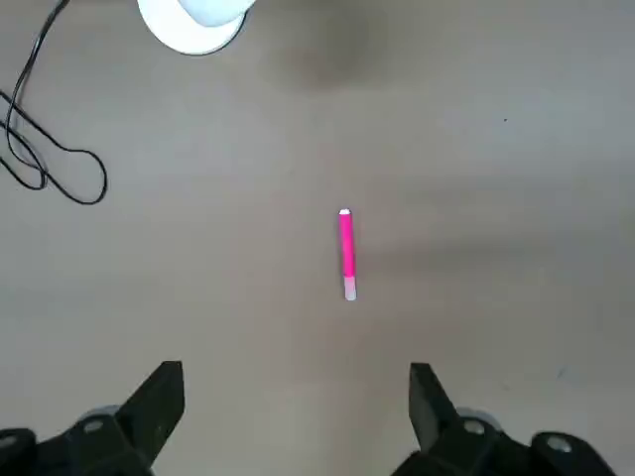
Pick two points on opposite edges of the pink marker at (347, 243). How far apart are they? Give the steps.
True span: about 13.5 cm
Edge pixels: (345, 208), (351, 300)
Apparent span = sqrt((351 - 345)^2 + (300 - 208)^2) = 92 px
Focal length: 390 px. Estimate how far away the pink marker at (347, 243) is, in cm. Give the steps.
Distance from the camera = focal length * true span / apparent span = 390 * 13.5 / 92 = 57.2 cm
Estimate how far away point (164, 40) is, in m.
0.501
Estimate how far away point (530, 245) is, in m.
0.555
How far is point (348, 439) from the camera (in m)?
0.620
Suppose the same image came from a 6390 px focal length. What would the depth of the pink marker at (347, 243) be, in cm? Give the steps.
Distance from the camera = focal length * true span / apparent span = 6390 * 13.5 / 92 = 937.7 cm
